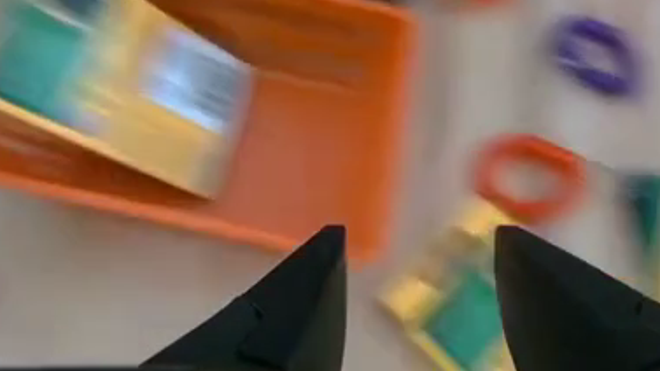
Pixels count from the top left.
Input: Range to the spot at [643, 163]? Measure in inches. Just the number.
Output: 11.3
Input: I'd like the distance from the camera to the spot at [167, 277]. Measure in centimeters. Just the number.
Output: 24.5
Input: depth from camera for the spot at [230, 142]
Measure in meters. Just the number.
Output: 0.265
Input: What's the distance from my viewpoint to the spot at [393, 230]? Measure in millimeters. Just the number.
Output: 261
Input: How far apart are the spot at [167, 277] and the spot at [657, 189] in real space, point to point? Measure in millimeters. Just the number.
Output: 232
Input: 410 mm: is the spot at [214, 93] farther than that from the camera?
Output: no
